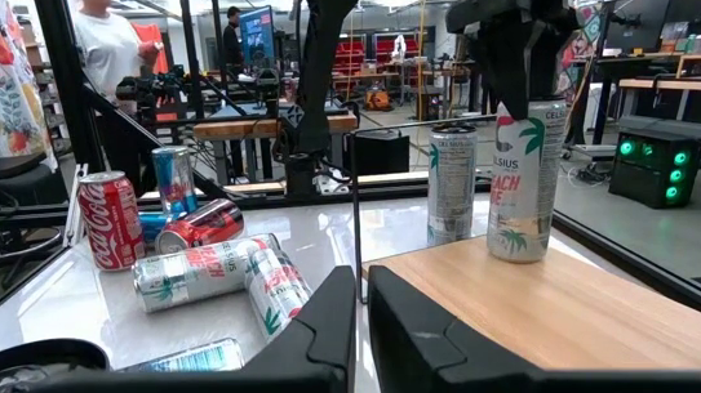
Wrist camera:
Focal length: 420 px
Suppose a gust pushed the silver can at pixel (278,287) leftward in the camera's view. Would that bring it nearer to the white canned beverage at pixel (527,138) side to side?
Answer:
no
From the camera's view, which of left or right makes the statement 'the white canned beverage at pixel (527,138) lies to the ___ of the silver can at pixel (278,287)' untrue?
Answer:
left
In a NumPy image array indexed as img[row, col] with row 0 at the top, is the row index of the silver can at pixel (278,287) larger than that of the white canned beverage at pixel (527,138)?
Answer:
yes
